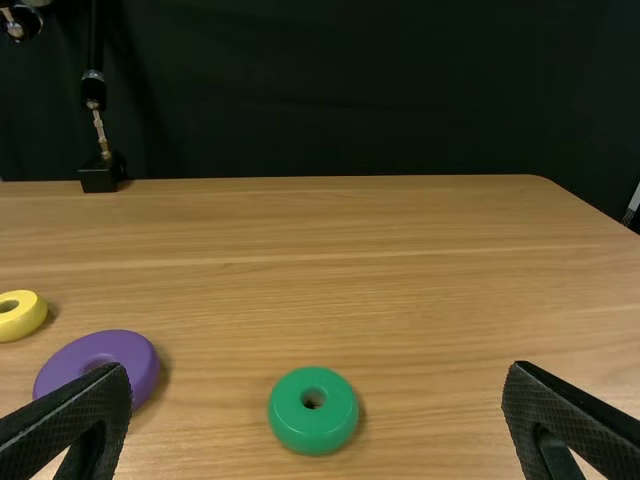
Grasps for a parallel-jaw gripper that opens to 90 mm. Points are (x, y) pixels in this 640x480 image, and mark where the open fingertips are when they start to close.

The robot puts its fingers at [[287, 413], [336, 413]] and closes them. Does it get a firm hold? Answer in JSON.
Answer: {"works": false, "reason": "too_narrow"}

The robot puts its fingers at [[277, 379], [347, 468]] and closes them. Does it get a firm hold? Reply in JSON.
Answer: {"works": true}

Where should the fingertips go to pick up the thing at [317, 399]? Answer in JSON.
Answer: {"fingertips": [[252, 413], [372, 418]]}

